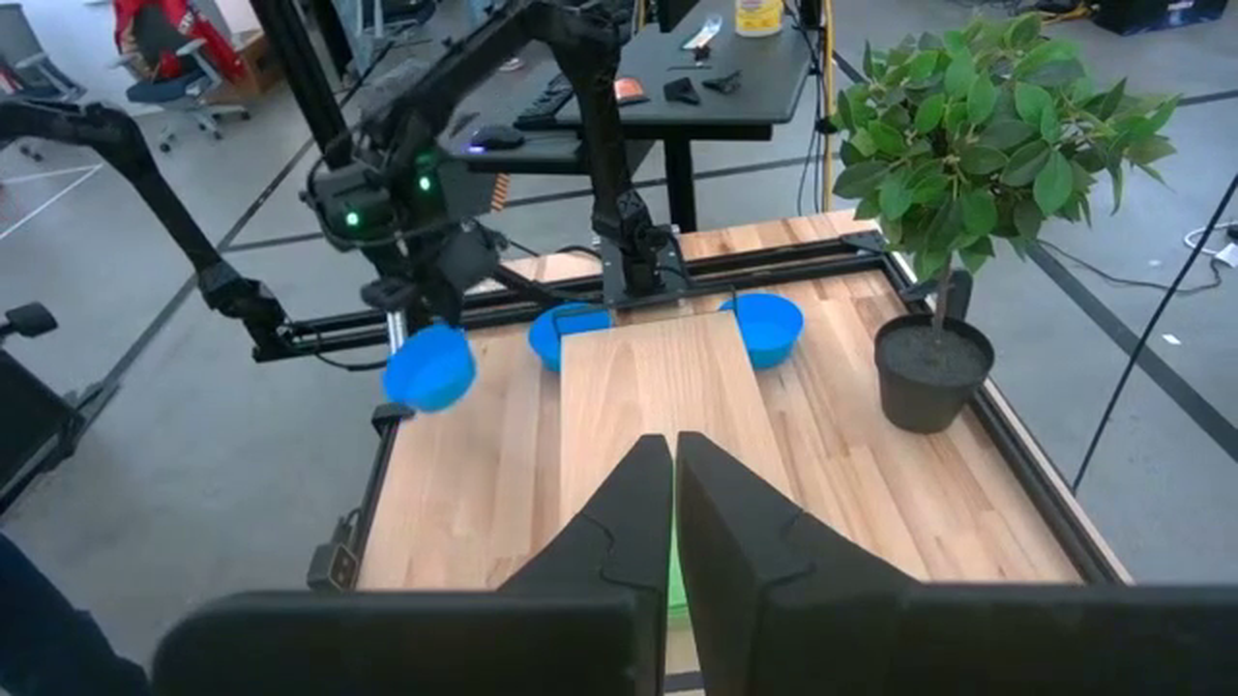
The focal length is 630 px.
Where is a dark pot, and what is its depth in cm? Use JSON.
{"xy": [931, 376], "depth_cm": 67.2}
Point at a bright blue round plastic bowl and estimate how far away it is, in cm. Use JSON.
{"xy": [766, 316], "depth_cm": 85.4}
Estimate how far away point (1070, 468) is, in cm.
157.9
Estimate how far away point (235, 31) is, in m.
4.31
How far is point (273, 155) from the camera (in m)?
4.02
